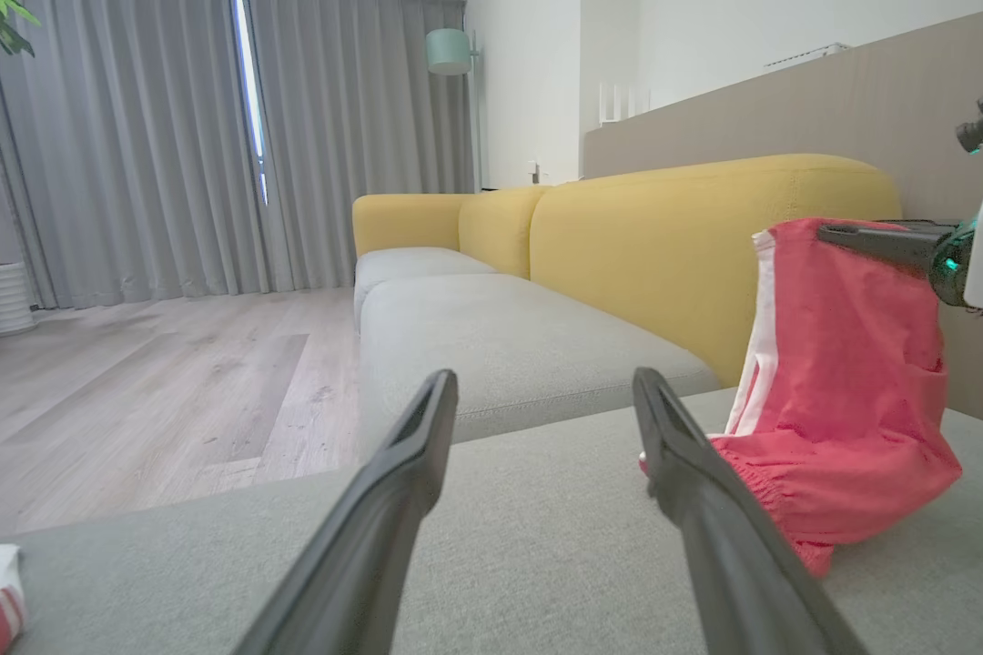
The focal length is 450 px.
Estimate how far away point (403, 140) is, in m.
3.306
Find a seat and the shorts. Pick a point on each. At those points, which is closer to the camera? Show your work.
Seat: at (524, 565), depth ≈ 26.2 cm
Shorts: at (843, 382), depth ≈ 30.4 cm
Depths: 26.2 < 30.4
Answer: seat
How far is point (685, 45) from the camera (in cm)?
158.6
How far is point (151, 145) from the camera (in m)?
2.749
